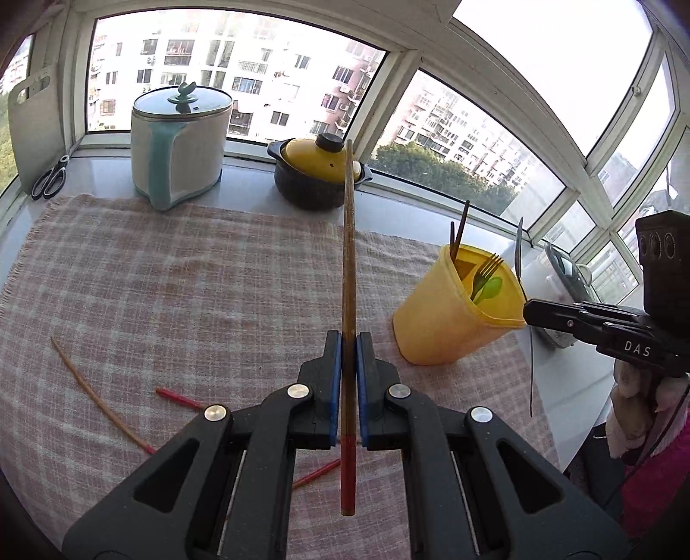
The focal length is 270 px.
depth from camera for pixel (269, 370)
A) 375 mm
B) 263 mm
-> B)
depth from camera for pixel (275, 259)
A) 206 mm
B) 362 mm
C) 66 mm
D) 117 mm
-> B)
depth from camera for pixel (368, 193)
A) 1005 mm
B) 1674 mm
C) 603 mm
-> C)
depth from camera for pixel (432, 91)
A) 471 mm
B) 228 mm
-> A)
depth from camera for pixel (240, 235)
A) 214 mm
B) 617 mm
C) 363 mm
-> C)
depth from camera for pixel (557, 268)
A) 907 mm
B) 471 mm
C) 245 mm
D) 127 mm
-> B)
